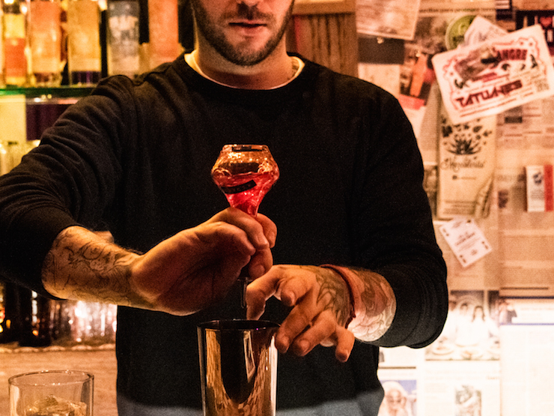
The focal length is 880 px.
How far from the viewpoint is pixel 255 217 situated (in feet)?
3.57

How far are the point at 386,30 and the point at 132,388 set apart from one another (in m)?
1.12

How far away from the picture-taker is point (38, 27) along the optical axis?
2.09 m

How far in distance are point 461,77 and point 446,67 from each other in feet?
0.15

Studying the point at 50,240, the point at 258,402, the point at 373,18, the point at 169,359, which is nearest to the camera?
the point at 258,402

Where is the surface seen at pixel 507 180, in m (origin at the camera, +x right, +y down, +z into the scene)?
(0.57, -0.07, 2.24)

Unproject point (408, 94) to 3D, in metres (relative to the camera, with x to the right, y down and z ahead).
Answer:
(0.32, -0.28, 2.20)

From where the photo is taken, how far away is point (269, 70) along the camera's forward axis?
65.4 inches

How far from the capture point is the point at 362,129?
1.65 metres

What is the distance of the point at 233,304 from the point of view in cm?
156

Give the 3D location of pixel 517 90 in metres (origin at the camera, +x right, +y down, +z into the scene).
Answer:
(0.59, -0.29, 2.22)

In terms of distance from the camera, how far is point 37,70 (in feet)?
6.84

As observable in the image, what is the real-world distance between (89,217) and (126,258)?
397mm

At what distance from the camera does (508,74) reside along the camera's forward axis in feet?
7.28

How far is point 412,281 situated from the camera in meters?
1.44

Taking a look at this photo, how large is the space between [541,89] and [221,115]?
0.98 m

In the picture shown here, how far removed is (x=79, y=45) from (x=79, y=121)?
0.59m

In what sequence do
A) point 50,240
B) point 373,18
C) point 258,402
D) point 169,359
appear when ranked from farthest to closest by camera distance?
point 373,18 > point 169,359 > point 50,240 > point 258,402

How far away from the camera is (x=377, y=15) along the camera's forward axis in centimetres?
218

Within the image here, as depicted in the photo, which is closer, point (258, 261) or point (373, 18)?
point (258, 261)

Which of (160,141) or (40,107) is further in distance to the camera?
(40,107)

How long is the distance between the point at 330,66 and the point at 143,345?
899mm

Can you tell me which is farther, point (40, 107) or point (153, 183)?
point (40, 107)
